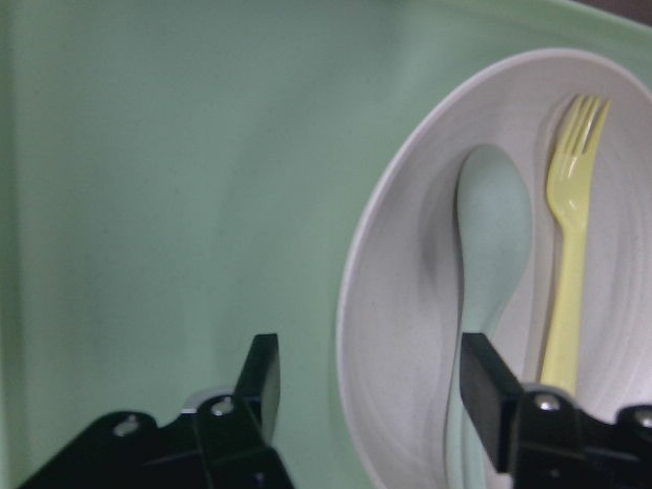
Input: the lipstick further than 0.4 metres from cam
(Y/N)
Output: I can't see the lipstick here.
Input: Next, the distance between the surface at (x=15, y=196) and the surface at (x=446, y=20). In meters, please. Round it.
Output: Around 0.16 metres.
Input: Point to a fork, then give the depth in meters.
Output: (x=566, y=297), 0.22 metres
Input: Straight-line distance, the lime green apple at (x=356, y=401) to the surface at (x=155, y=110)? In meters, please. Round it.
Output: I can't answer that: there isn't a lime green apple in the photo.
